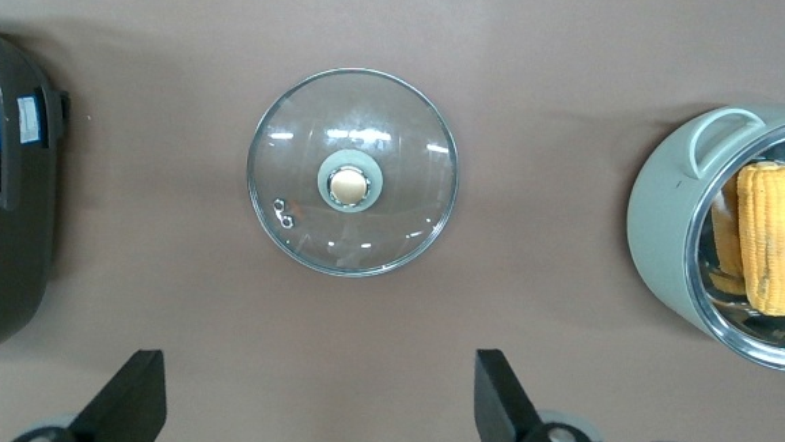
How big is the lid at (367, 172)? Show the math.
Physical size ≈ 23.8 cm
Edges: (247, 172), (457, 172)
Size in the image = 457 − 247 = 210 px
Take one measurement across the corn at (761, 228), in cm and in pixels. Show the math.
Physical size ≈ 14.1 cm
Edges: (761, 162), (761, 312)
Size in the image = 312 − 162 = 150 px
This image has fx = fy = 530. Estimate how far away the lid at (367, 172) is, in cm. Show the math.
Depth = focal length × physical size / size in the image = 530 × 23.8 / 210 = 60.1 cm
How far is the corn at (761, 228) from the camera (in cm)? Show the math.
Depth = focal length × physical size / size in the image = 530 × 14.1 / 150 = 49.8 cm
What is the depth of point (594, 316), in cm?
61.4
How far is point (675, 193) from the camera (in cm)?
49.8
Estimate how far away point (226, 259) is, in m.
0.623
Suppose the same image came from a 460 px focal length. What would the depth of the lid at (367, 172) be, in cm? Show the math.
Depth = focal length × physical size / size in the image = 460 × 23.8 / 210 = 52.1 cm
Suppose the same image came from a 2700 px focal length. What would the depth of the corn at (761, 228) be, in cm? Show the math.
Depth = focal length × physical size / size in the image = 2700 × 14.1 / 150 = 253.8 cm
